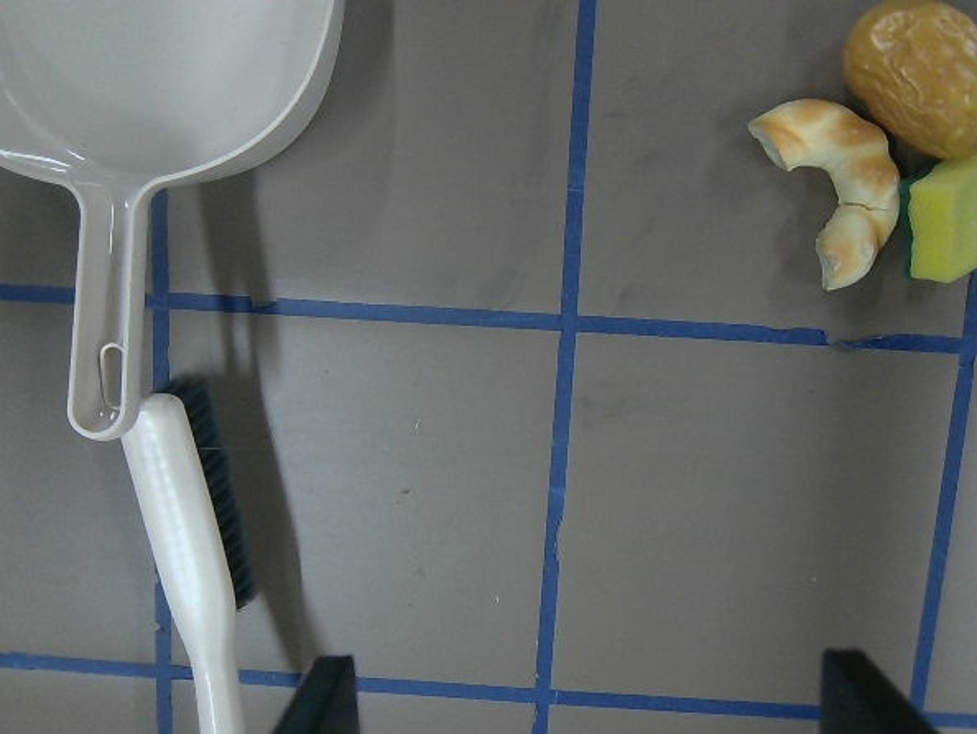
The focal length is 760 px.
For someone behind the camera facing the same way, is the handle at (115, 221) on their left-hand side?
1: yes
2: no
1

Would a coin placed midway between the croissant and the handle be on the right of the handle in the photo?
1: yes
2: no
1

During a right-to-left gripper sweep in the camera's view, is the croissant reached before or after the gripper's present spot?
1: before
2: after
1

